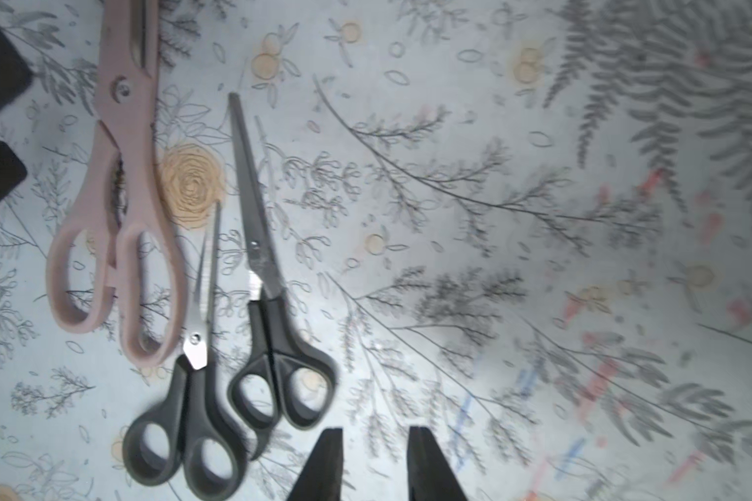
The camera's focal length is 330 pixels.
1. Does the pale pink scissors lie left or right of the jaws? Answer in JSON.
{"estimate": "left"}
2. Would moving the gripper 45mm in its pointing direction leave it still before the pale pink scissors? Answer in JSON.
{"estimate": true}
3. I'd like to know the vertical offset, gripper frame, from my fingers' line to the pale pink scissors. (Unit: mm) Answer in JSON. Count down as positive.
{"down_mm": -91}
